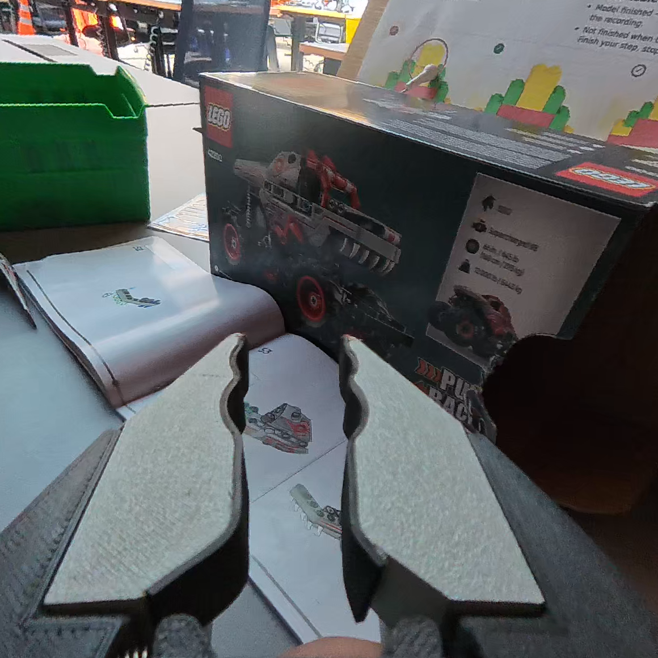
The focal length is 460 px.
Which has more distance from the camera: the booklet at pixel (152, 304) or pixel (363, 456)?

The booklet at pixel (152, 304)

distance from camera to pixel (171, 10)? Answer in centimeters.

317.9 cm

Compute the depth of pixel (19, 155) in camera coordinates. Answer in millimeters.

376 mm

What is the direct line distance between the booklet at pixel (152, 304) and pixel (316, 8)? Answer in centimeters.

540.9 cm

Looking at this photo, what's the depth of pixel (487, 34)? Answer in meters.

0.345 m

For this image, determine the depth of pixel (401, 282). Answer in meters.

0.236 m

